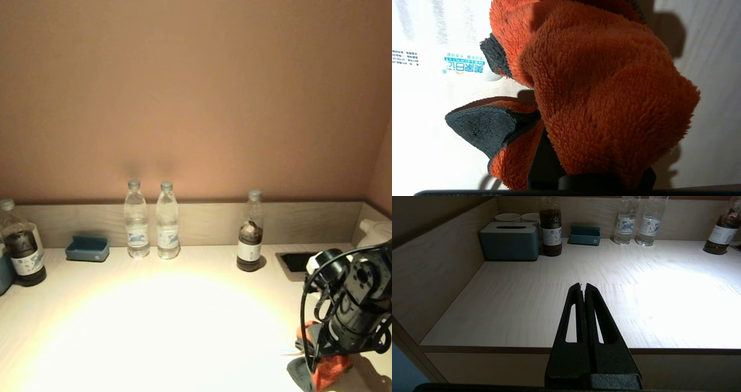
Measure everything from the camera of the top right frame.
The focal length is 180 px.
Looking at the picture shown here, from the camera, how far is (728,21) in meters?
0.144
